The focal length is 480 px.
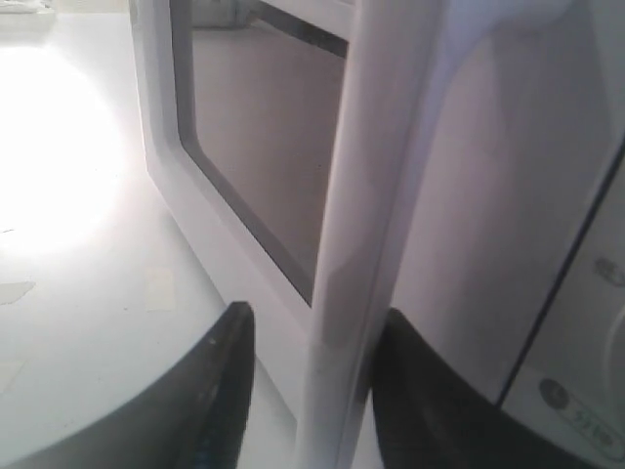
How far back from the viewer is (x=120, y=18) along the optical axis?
79.0 centimetres

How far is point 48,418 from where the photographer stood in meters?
0.230

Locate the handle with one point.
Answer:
(361, 195)

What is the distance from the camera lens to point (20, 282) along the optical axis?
0.303 metres

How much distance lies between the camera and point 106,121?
0.487 m

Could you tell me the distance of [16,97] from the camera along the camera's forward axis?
50.2 cm

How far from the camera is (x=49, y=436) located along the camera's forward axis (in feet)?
0.729

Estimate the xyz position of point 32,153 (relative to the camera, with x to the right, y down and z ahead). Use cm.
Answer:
(-24.0, -5.3, 41.9)

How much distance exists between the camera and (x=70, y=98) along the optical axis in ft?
1.704

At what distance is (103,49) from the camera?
65.9cm

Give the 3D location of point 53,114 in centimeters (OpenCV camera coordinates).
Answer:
(-25.6, -9.9, 48.2)
